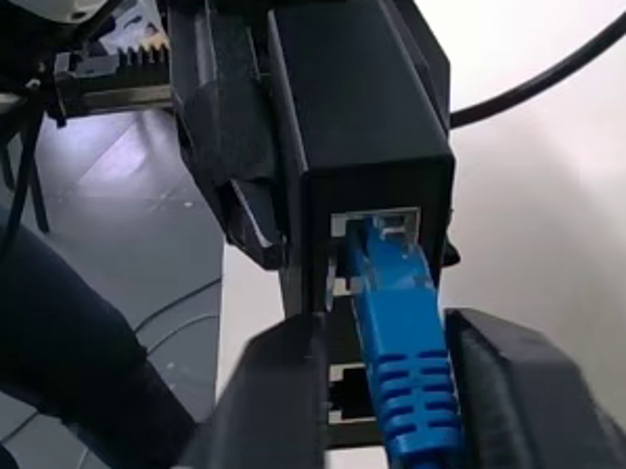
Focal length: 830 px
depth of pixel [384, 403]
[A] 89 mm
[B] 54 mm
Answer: [A] 89 mm
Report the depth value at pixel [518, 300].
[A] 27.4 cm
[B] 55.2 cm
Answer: [A] 27.4 cm
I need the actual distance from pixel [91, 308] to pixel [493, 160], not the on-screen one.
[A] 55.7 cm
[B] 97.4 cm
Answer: [A] 55.7 cm
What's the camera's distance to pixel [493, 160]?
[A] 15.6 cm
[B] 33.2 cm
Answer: [B] 33.2 cm
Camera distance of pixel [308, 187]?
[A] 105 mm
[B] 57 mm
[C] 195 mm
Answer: [A] 105 mm
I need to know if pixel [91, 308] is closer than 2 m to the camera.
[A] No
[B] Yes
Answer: [B] Yes
